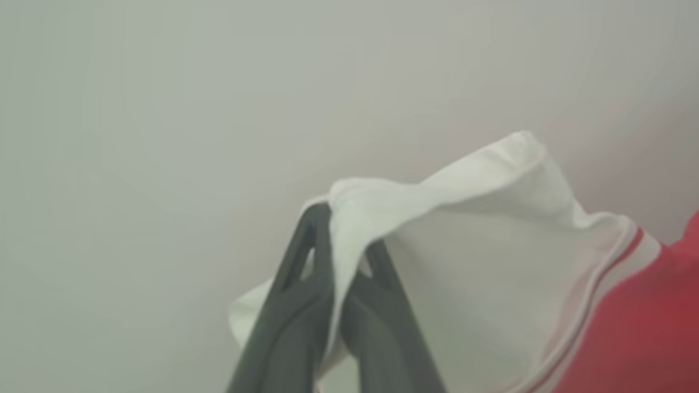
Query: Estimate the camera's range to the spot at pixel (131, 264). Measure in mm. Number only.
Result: 300
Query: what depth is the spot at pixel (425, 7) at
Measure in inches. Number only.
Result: 11.8
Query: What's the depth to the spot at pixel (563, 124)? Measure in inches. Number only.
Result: 12.2
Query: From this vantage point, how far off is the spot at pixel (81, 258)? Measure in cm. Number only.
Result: 29.3
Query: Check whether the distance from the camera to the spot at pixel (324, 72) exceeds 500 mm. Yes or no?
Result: no
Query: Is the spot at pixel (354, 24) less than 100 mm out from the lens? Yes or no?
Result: no
